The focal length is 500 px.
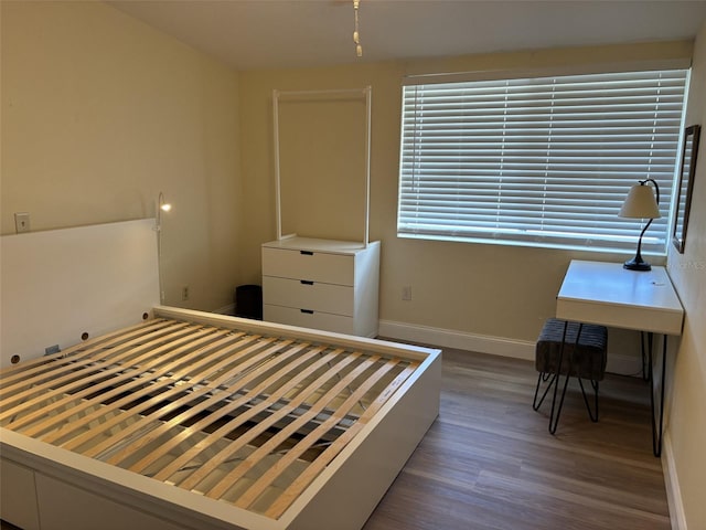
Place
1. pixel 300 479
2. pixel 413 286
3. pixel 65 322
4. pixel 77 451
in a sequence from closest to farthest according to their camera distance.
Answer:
pixel 300 479 < pixel 77 451 < pixel 65 322 < pixel 413 286

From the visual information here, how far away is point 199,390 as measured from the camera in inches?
86.4

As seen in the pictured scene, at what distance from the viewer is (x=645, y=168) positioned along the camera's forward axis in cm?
296

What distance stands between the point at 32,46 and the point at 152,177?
1000mm

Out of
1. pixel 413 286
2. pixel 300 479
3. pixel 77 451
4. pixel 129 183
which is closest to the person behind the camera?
pixel 300 479

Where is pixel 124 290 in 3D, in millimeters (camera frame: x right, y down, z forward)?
(-1337, 151, 2902)

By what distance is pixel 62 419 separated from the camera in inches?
74.6

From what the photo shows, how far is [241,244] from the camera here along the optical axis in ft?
13.9

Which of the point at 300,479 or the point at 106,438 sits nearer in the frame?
the point at 300,479

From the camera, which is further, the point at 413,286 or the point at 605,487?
the point at 413,286

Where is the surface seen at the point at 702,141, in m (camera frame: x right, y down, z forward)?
(1.49, -0.53, 2.12)

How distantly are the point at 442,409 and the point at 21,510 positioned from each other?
1.90 metres

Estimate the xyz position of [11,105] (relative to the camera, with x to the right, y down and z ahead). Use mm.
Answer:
(-1644, -768, 2393)

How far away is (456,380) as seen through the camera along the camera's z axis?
3.04m

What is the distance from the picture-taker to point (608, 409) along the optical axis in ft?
8.83

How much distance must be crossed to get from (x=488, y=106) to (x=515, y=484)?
2.33 metres

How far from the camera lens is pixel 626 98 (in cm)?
296

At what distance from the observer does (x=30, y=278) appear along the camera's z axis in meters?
2.39

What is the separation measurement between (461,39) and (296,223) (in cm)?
182

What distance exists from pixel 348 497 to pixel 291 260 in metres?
2.06

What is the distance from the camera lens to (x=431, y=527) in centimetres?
181

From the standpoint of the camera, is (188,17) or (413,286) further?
(413,286)

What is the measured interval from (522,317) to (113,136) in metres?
2.85
